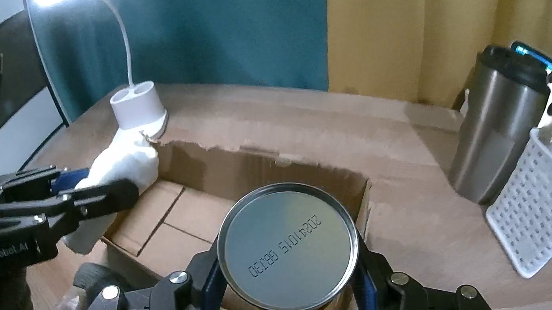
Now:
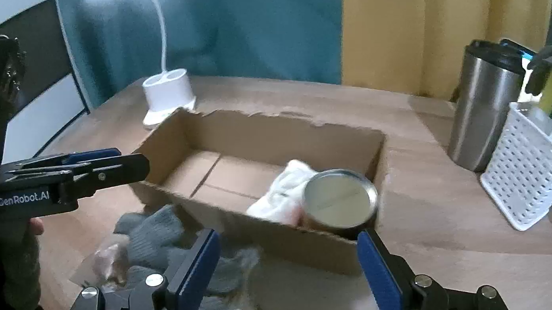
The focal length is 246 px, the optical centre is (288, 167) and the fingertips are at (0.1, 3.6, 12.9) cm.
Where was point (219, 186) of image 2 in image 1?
[178, 226]
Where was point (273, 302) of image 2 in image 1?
out of view
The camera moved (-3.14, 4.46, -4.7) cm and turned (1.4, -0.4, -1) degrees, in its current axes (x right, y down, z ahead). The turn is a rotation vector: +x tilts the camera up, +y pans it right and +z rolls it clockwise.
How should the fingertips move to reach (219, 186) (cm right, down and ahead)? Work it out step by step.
In image 1: (178, 226)
Lens distortion: too large to triangulate
Estimated depth ≈ 27.8 cm
Right of the camera ≈ -8.0 cm
Down from the camera ≈ 2.2 cm
Offset = (right, down, depth) − fingertips = (-8.0, 2.2, 27.8) − (0.1, 3.6, 12.9) = (-8.1, -1.4, 14.9) cm
Between the fingers? no
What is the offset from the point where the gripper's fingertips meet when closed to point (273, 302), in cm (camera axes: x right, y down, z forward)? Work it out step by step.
In image 1: out of view, so can't triangulate
Estimated depth ≈ 17.8 cm
Right of the camera ≈ -1.2 cm
Down from the camera ≈ 11.0 cm
Offset = (right, down, depth) − fingertips = (-1.2, 11.0, 17.8) − (0.1, 3.6, 12.9) = (-1.3, 7.4, 4.9) cm
Between the fingers? no
